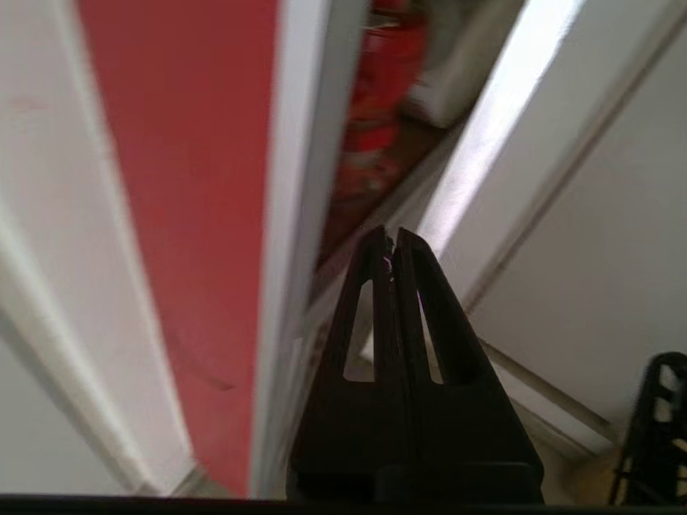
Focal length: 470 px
which is deeper the surface at (253, 90) or the surface at (244, 472)

Looking at the surface at (253, 90) and the surface at (244, 472), the one further back is the surface at (244, 472).

which is deeper the surface at (142, 330) or the surface at (72, 239)

Looking at the surface at (142, 330) and the surface at (72, 239), the one further back is the surface at (142, 330).

What's the camera's distance to the surface at (622, 390)?

Relative to the camera, the surface at (622, 390) sits at a depth of 121.3 cm.

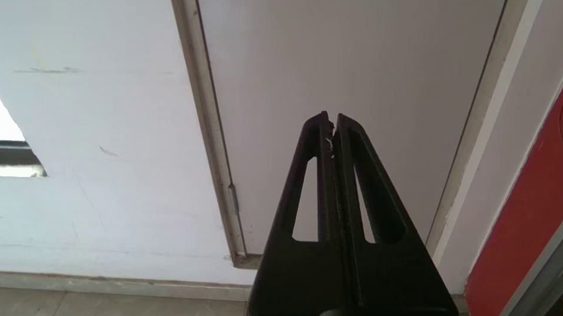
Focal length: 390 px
which is deeper the surface at (44, 37) or the surface at (122, 268)

Looking at the surface at (44, 37) and the surface at (122, 268), the one further back is the surface at (122, 268).

which is deeper the surface at (226, 49) or the surface at (246, 130)

Looking at the surface at (226, 49) and the surface at (246, 130), the one further back is the surface at (246, 130).

What's the camera's distance to the surface at (76, 167)?

Relative to the camera, the surface at (76, 167) sits at a depth of 88.3 cm.

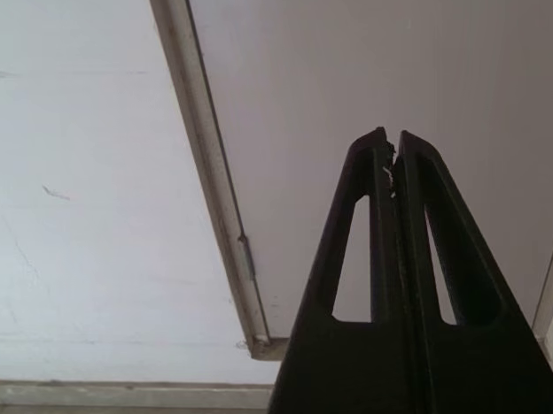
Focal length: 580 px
which is deeper the surface at (300, 82) or the surface at (206, 203)

Looking at the surface at (300, 82) and the surface at (206, 203), the one further back is the surface at (206, 203).

which is deeper the surface at (130, 364) or the surface at (296, 129)

Looking at the surface at (130, 364) and the surface at (296, 129), the one further back is the surface at (130, 364).

What's the camera's distance to the surface at (85, 202)?

Relative to the camera, the surface at (85, 202) sits at a depth of 86.6 cm.

